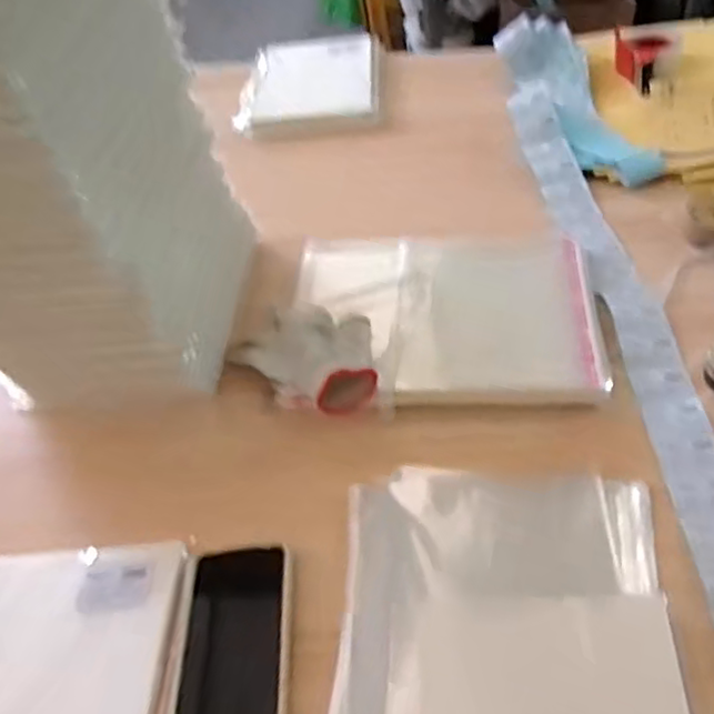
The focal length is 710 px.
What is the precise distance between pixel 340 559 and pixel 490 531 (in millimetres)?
127

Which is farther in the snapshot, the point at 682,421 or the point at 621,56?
the point at 621,56

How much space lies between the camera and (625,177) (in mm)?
889

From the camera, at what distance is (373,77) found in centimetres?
118.0

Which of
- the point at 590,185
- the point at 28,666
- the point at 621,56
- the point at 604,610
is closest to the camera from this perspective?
the point at 604,610

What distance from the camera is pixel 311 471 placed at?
0.68 m

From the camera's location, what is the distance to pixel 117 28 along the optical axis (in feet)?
2.04

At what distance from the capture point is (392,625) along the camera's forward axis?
21.90 inches

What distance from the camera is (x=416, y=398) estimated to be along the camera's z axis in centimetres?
69.8

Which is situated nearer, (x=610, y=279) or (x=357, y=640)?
(x=357, y=640)

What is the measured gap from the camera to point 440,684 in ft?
1.70

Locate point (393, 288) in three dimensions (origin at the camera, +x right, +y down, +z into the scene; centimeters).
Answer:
(4.3, -7.7, 78.1)

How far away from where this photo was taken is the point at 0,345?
28.35 inches

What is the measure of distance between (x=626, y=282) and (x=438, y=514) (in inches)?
13.88

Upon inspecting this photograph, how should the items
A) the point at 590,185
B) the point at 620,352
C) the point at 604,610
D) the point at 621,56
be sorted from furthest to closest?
the point at 621,56, the point at 590,185, the point at 620,352, the point at 604,610

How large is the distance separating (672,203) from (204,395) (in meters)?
0.61

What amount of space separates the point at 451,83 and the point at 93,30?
2.408ft

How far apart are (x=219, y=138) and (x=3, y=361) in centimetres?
48.5

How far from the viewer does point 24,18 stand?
19.69 inches

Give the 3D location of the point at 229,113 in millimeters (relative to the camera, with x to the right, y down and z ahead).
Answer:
(-202, -395, 1159)

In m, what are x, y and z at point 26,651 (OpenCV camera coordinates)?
(-0.253, 0.226, 0.595)

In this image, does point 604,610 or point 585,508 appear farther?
point 585,508

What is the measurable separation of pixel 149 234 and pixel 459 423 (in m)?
0.33
